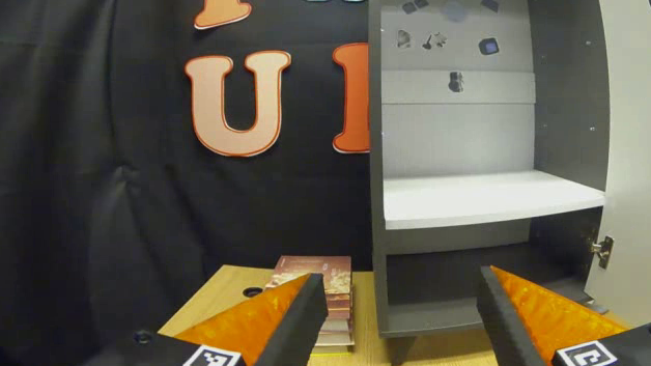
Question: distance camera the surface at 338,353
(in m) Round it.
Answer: About 0.57 m from the camera.

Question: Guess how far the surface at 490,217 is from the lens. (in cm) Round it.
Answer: 38 cm or so.

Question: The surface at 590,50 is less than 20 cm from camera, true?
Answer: No

